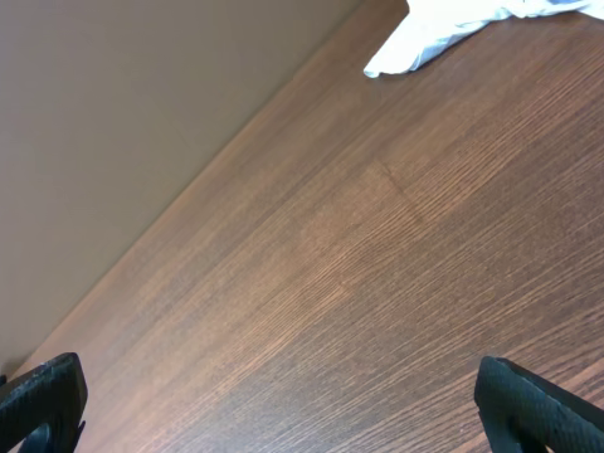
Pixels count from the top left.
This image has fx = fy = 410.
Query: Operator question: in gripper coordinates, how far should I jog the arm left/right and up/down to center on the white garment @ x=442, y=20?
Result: 5.4 in to the right, 3.4 in up
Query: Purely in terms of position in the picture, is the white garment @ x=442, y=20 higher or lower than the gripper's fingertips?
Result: higher
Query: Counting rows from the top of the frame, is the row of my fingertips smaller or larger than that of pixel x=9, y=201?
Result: larger
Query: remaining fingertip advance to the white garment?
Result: 13.6 in
